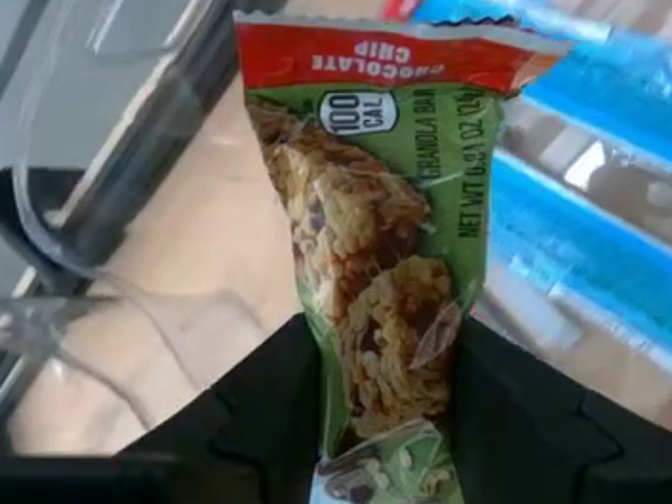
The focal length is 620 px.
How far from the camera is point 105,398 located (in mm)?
325

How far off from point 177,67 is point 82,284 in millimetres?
131

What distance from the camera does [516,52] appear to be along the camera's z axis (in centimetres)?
9.2

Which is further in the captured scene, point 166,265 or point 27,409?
point 27,409

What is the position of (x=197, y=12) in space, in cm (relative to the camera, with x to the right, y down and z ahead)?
(-5.7, -9.9, 25.0)

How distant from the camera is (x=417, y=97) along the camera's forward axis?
3.62 inches

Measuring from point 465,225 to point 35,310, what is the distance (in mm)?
295

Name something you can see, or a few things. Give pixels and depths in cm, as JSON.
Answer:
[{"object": "green chocolate-chip granola bar", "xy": [370, 231], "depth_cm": 8.6}]

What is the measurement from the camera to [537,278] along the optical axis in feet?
0.584

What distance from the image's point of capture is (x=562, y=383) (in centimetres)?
7.7

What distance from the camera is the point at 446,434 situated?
0.299 ft

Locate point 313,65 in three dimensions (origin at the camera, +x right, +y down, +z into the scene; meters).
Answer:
(-0.003, -0.028, 0.091)

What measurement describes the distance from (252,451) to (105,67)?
265mm

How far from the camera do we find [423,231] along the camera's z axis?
0.289 feet

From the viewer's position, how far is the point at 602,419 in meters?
0.068

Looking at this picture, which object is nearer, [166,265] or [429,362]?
[429,362]

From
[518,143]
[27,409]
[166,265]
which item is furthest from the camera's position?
[27,409]
